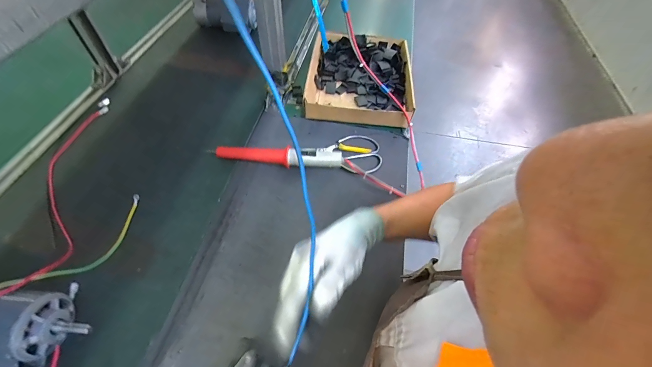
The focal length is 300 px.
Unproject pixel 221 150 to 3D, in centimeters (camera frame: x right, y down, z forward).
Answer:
(-21.2, -6.7, 60.5)

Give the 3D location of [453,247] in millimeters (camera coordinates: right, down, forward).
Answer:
(113, 57, 263)

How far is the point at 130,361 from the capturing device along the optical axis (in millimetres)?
403

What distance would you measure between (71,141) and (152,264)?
390 millimetres

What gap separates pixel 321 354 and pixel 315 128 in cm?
46.6

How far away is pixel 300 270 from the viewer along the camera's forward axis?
0.302 m

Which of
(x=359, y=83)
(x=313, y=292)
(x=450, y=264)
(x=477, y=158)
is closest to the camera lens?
(x=450, y=264)

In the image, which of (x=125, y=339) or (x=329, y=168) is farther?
(x=329, y=168)

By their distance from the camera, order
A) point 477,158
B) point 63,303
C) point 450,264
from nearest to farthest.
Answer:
point 450,264 → point 63,303 → point 477,158

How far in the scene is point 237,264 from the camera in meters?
0.481

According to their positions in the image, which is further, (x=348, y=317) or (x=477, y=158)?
(x=477, y=158)

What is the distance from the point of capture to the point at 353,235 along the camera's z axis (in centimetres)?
33.9

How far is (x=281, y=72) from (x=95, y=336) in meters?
0.574

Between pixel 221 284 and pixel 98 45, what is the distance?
2.214 feet

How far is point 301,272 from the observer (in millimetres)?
300

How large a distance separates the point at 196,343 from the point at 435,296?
346 mm

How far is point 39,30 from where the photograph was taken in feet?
0.687

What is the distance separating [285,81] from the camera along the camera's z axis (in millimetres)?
691

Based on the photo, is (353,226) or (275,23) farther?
(275,23)

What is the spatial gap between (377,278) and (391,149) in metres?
0.331

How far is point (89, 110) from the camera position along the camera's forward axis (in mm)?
709

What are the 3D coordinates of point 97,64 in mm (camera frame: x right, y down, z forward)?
(-569, -298, 744)

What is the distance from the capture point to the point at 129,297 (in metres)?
0.453
